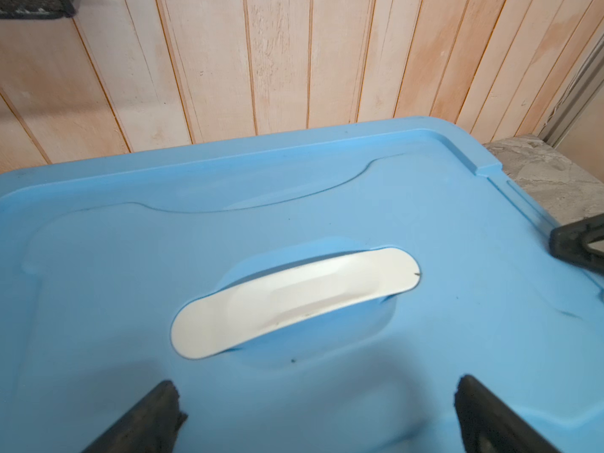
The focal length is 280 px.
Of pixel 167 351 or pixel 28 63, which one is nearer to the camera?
pixel 167 351

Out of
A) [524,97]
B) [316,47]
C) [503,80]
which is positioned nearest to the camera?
[316,47]

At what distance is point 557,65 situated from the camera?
48.7cm

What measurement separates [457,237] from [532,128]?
2.034 ft

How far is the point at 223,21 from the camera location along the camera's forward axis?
0.918 ft

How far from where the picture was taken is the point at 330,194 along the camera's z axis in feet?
0.572

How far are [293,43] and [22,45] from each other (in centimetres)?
23.2

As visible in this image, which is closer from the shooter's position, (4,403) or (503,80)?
(4,403)

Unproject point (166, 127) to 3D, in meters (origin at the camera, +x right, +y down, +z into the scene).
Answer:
(-0.149, -0.101, 0.323)

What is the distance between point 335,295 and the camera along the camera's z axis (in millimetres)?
124

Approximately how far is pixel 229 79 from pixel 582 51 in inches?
24.29

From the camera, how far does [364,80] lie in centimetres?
37.3

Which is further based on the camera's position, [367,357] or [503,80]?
[503,80]

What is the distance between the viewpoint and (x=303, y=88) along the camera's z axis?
35.0 cm

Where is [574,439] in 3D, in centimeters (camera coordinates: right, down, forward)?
(10.1, 7.4, 9.9)

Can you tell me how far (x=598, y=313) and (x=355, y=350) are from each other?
12.5 centimetres

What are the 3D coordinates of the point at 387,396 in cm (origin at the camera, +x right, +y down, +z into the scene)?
(3.2, 5.9, 10.4)

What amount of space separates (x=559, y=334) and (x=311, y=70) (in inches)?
12.82

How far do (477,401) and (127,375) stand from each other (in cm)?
11.8

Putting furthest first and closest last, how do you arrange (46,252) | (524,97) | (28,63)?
(524,97)
(28,63)
(46,252)

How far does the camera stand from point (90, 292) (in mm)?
128

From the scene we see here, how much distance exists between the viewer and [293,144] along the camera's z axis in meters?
0.198

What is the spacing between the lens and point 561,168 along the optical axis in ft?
1.678
